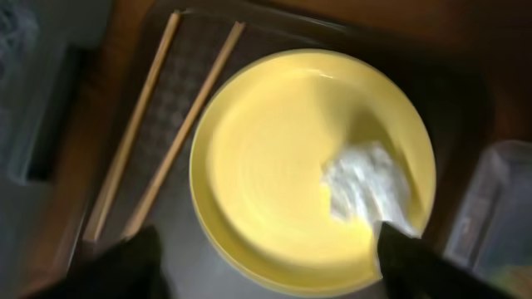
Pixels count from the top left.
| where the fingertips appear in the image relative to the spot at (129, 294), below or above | above |
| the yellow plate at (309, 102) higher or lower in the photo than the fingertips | higher |
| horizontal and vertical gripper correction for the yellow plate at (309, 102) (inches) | right by 1.5 and up by 0.5 |
